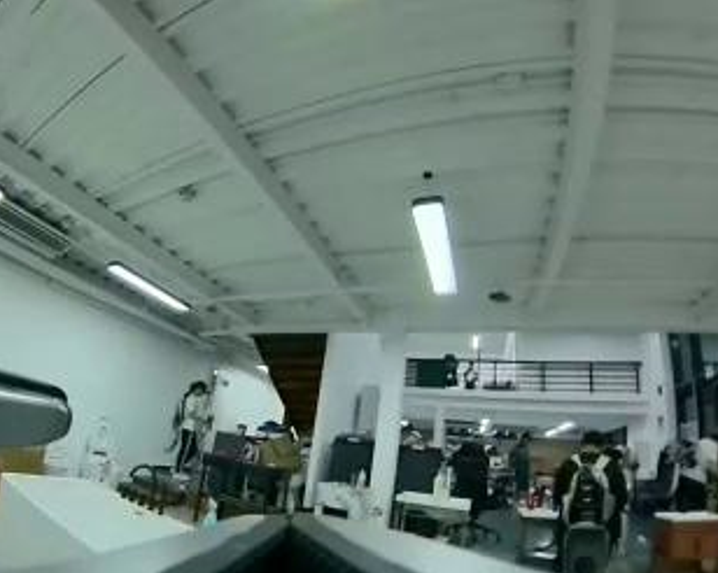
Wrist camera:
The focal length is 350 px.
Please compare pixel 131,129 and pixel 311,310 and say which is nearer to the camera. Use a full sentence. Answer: In the comparison between pixel 131,129 and pixel 311,310, the closer to the camera is pixel 131,129.
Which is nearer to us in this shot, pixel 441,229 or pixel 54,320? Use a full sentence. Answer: Pixel 441,229 and pixel 54,320 differ in depth, and the closer of them is pixel 441,229.
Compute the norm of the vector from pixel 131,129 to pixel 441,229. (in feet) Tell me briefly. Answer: The estimated distance from pixel 441,229 to pixel 131,129 is 7.0 ft.
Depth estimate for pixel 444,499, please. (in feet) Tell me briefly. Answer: Pixel 444,499 sits 10.2 ft from the camera.
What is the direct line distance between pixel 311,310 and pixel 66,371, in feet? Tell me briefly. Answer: The distance of pixel 311,310 from pixel 66,371 is about 11.0 ft.
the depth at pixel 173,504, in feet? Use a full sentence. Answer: The distance between the camera and pixel 173,504 comes out to 12.2 ft.
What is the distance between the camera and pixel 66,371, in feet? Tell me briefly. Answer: Pixel 66,371 lies at roughly 11.3 ft from the camera.
